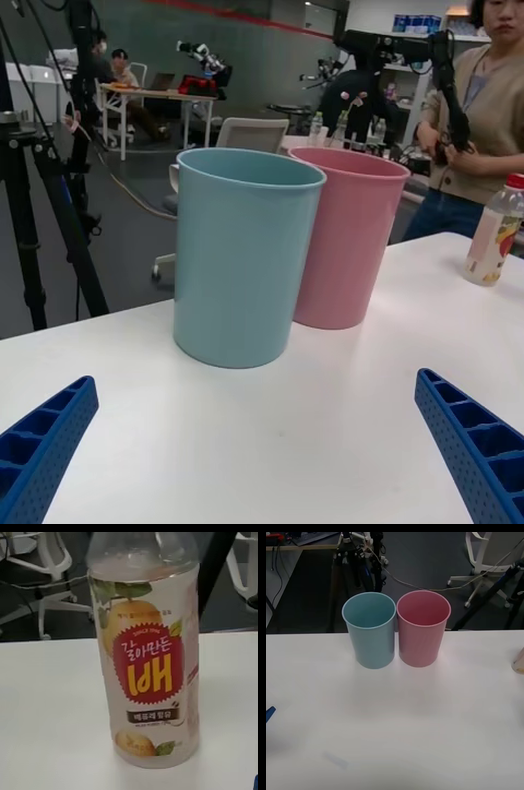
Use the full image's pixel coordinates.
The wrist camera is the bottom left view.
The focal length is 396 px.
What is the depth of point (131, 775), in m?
0.28
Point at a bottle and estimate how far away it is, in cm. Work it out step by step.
Location: (147, 617)
Edge pixels: (93, 608), (197, 597)
Size in pixels = √((197 - 93)² + (608 - 597)²) = 105 px
Physical size ≈ 6.4 cm
Distance = focal length · physical size / size in pixels = 396 · 6.4 / 105 = 24.1 cm
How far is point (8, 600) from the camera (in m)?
3.14
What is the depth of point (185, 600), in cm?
22.9
